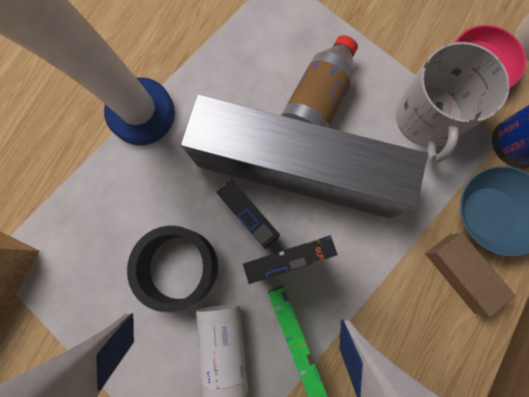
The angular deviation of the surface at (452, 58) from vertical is 1 deg.
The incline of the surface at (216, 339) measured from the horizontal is 2 deg.
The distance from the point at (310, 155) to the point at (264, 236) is 10.5 cm.
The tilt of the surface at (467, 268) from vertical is 90 deg.
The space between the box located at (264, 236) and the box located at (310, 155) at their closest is 1.2 cm.
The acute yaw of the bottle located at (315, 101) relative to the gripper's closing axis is 63 deg.
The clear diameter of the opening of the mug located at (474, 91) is 8.8 cm.
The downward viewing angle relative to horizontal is 80 deg.
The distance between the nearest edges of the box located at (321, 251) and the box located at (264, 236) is 1.1 cm.
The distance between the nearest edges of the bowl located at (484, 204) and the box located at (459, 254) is 0.5 cm.
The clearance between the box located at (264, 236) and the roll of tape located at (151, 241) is 4.7 cm.
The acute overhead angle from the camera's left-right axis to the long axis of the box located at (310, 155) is 16 deg.
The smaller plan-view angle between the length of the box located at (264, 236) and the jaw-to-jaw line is 47 deg.
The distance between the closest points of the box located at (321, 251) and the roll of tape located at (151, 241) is 4.2 cm.
